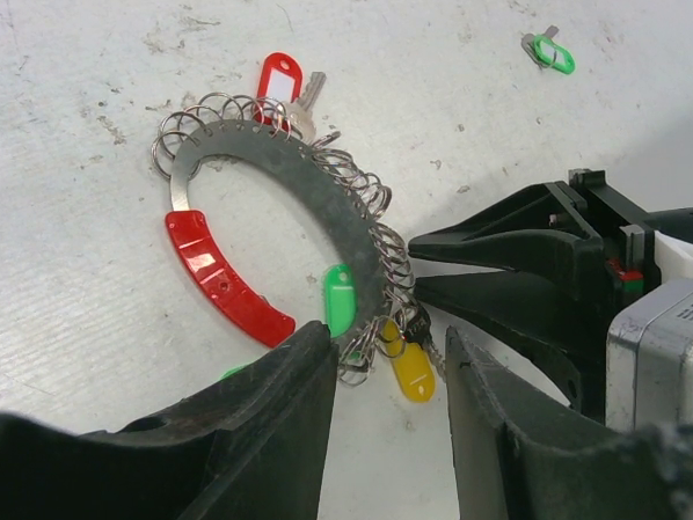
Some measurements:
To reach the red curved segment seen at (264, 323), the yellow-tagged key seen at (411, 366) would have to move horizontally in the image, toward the left.
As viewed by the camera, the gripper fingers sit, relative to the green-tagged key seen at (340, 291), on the right.
